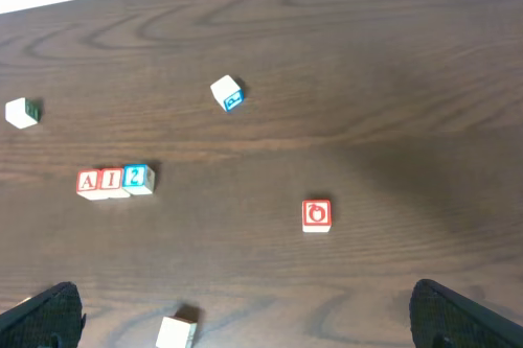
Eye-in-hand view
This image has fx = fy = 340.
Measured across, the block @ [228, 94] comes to 35 millimeters.
